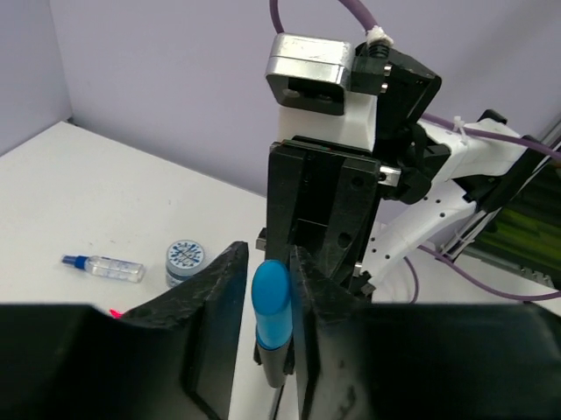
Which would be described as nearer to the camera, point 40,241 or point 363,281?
point 363,281

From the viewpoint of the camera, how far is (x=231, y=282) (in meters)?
0.11

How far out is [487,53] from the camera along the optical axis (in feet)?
1.80

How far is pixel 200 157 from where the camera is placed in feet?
2.81

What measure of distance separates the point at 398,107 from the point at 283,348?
18.5 centimetres

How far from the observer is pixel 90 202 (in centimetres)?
69.3

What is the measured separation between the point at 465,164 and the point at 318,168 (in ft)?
0.86

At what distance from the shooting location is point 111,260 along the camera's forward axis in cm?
58.3

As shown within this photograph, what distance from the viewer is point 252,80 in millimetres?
694

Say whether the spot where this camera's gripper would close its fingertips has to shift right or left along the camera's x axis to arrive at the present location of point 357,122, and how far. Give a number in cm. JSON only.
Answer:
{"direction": "right", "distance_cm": 5.0}

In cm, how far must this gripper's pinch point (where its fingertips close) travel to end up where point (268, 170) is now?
6.7

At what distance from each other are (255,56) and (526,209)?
2.77 m

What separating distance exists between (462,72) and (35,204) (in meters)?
0.82

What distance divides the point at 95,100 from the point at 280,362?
0.87m

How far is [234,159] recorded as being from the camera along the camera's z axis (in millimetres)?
834

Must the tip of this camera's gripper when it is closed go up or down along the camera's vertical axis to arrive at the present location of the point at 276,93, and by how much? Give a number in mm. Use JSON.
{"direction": "up", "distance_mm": 83}

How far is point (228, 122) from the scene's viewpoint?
773mm

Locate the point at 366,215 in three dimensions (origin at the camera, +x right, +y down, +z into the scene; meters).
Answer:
(0.050, 0.001, 0.198)

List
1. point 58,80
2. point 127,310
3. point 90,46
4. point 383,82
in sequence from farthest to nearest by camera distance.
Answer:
point 58,80, point 90,46, point 127,310, point 383,82

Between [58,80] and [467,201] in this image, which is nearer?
[467,201]

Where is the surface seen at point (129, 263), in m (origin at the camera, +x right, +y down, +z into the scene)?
(-0.260, 0.087, 0.589)

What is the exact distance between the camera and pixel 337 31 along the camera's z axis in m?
0.60

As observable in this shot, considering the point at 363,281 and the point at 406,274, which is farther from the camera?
the point at 406,274

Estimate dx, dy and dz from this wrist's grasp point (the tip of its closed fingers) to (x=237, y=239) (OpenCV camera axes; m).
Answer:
(-0.084, 0.038, 0.568)

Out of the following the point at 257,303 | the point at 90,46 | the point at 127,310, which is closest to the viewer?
the point at 257,303

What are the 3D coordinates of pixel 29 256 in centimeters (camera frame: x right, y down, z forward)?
(-42.8, 7.5, 58.0)

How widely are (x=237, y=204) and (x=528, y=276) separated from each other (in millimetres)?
737
